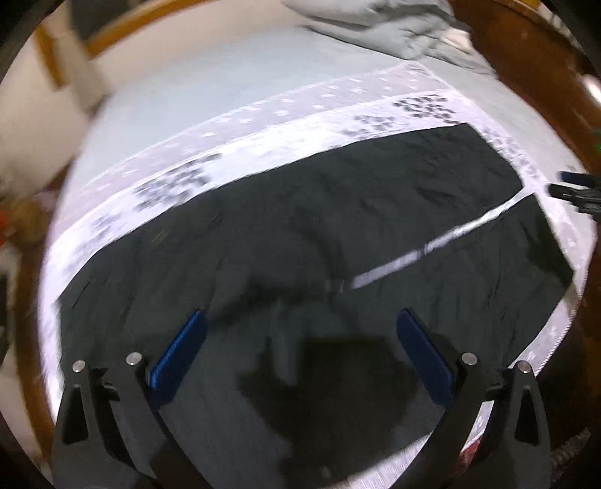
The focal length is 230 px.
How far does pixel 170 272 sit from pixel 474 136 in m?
0.579

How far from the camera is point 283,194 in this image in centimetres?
28.7

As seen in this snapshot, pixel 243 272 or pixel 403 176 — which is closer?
pixel 243 272

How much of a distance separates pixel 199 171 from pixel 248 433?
1.277 feet

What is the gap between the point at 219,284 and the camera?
8.68 inches

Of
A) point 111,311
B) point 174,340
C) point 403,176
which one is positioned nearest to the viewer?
point 174,340

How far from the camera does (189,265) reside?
0.234 m

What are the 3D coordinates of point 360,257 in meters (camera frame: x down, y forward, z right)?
(0.010, 0.252, 0.066)

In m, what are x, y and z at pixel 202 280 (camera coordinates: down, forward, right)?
(0.033, 0.223, -0.102)

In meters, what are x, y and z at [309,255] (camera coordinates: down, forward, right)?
(0.007, 0.242, 0.009)

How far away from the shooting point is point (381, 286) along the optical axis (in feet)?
0.769

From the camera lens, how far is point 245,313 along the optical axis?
22.1cm

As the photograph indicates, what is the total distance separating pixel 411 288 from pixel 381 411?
135mm

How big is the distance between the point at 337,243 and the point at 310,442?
21.6cm

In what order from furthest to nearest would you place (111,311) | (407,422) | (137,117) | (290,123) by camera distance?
(137,117) > (290,123) > (111,311) > (407,422)

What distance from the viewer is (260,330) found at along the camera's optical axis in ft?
0.701

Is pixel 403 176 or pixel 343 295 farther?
pixel 403 176

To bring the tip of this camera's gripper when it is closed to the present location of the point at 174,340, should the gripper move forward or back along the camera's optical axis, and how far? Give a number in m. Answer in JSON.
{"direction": "back", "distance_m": 0.051}

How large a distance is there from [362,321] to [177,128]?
1.864 ft

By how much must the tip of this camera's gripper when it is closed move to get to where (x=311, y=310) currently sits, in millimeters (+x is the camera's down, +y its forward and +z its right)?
(26, 91, 11)

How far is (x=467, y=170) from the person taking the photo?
0.299 metres

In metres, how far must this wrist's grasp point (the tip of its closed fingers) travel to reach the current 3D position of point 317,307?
0.097

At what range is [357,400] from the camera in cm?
18.0

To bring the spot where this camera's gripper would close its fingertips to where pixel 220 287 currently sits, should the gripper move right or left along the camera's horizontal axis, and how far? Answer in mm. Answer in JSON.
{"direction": "left", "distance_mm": 80}

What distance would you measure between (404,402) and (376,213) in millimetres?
220

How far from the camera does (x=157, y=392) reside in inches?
2.22

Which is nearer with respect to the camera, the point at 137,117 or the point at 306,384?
the point at 306,384
